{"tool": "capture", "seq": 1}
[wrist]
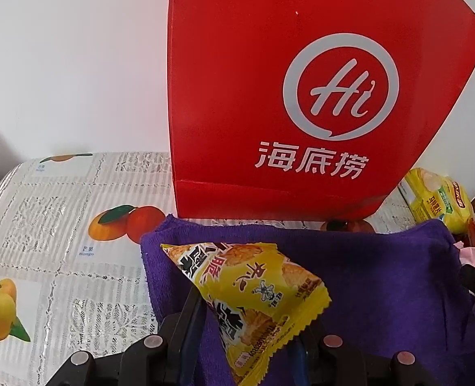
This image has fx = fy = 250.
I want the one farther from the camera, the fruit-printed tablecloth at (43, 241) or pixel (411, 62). The fruit-printed tablecloth at (43, 241).
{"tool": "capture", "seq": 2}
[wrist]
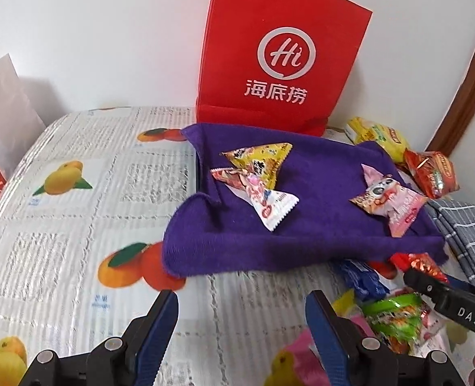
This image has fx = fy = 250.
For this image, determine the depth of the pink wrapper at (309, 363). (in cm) 12.3 centimeters.
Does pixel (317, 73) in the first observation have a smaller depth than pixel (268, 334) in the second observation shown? Yes.
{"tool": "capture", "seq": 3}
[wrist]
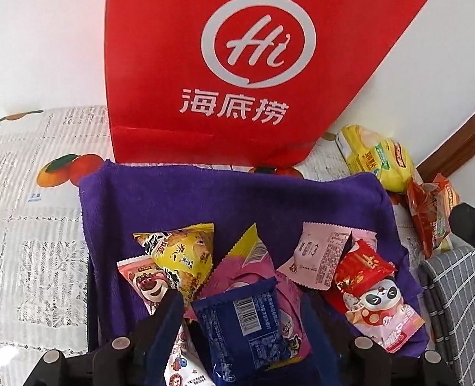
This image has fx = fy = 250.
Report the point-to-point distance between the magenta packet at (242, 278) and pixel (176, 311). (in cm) 6.7 centimeters.
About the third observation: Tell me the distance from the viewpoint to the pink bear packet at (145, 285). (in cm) 16.3 centimeters.
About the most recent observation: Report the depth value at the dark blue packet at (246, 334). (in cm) 12.2 centimeters.
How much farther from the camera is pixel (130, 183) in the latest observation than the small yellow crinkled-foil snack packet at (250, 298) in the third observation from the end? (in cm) 11.8 centimeters.
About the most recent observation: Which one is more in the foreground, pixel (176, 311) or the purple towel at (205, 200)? Pixel (176, 311).
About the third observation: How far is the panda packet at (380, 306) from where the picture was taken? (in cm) 18.0 centimeters.
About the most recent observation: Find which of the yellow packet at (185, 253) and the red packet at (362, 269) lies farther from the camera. The red packet.
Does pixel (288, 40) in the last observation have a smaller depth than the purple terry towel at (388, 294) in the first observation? Yes.
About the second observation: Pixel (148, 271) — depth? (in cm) 19.9 centimeters.
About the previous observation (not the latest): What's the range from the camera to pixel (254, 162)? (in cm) 27.9 centimeters.
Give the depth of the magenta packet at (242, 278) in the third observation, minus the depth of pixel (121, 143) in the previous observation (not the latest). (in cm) -18.6 centimeters.
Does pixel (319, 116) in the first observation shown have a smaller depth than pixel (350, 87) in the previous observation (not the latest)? Yes.
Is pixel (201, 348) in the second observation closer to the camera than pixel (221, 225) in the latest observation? Yes.
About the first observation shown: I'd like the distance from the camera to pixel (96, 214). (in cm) 23.3 centimeters.
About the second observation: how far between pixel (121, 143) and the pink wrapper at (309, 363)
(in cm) 35.9 centimeters.
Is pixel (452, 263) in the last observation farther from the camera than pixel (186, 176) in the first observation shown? Yes.
